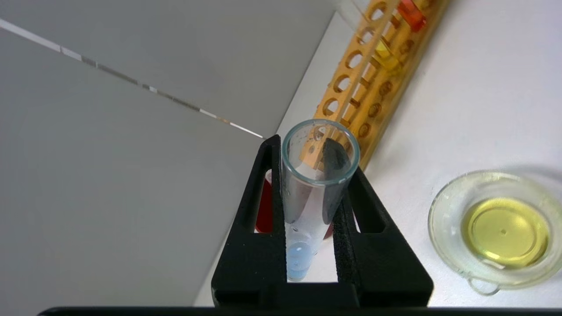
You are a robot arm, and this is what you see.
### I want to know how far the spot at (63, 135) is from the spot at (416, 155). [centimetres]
Around 45.6 centimetres.

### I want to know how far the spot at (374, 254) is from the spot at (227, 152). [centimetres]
Around 45.0 centimetres.

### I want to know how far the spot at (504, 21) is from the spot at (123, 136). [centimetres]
Around 49.6 centimetres.

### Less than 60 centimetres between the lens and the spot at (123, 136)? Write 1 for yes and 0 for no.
1

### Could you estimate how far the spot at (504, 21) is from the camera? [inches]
Around 11.5 inches.

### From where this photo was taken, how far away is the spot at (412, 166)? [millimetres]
Around 319 millimetres.

